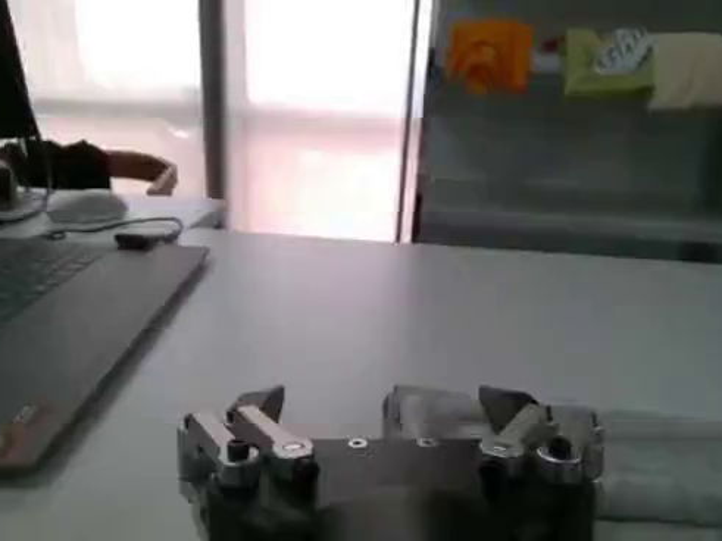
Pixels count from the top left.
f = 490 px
**the spot at pixel (365, 174) or the grey shirt located at (706, 462) nearer to camera
Answer in a sentence.**
From the camera's viewpoint, the closer of the spot at pixel (365, 174) and the grey shirt located at (706, 462) is the grey shirt located at (706, 462).

**What distance is the spot at pixel (699, 224) from the camera at? Answer in a sentence.**
The scene depth at the spot at pixel (699, 224) is 120.9 centimetres.

**Of the spot at pixel (510, 222) and the spot at pixel (359, 38), is the latter farther from the camera? True or false?**
true

**Tell me how far into the scene the spot at pixel (537, 374) sits, measured from the camera. Answer in a sentence.**
The scene depth at the spot at pixel (537, 374) is 35.4 centimetres.

